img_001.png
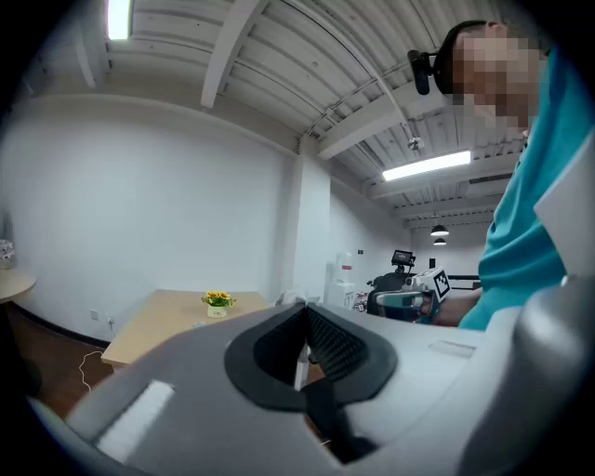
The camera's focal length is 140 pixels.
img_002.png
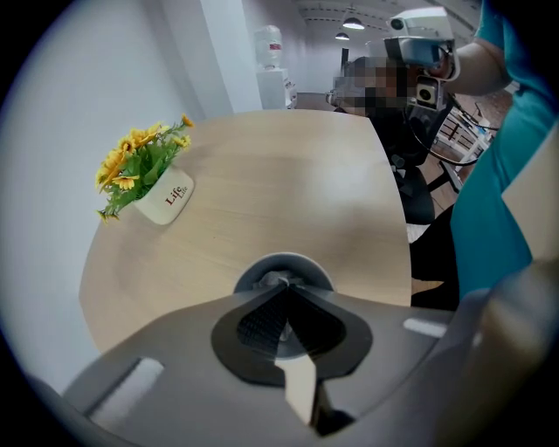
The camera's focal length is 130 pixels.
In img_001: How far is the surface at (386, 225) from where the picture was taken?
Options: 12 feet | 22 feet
12 feet
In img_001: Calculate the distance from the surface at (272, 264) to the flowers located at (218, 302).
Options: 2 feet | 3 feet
3 feet
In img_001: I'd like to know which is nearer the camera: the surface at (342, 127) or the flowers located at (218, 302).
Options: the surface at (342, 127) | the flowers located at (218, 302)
the flowers located at (218, 302)
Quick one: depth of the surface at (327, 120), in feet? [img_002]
1 foot
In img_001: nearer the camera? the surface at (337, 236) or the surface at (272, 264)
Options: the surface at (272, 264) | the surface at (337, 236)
the surface at (272, 264)
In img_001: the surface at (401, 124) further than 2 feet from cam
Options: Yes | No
Yes
